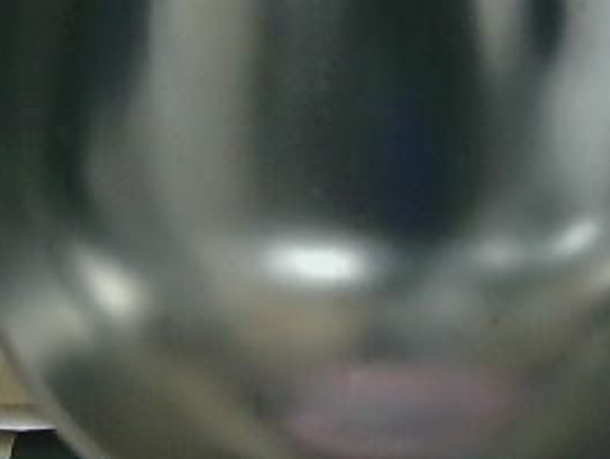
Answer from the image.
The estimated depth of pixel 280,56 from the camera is 106 millimeters.
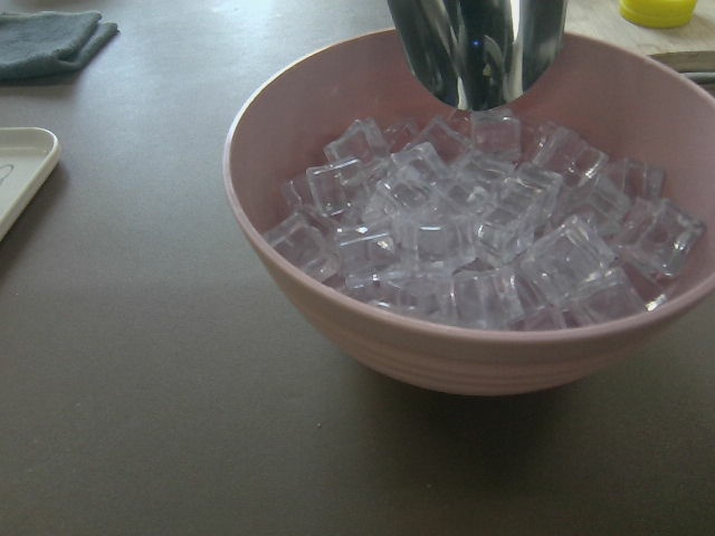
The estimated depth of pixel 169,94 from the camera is 437 millimeters.
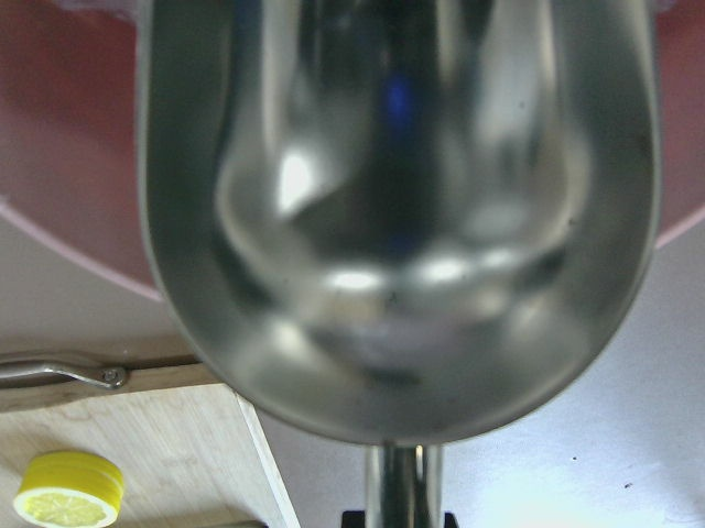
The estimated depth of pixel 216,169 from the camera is 111 millimeters.
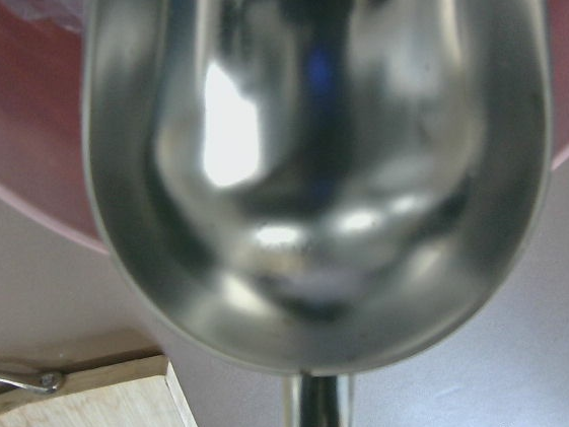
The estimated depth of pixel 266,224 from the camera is 115 millimeters.
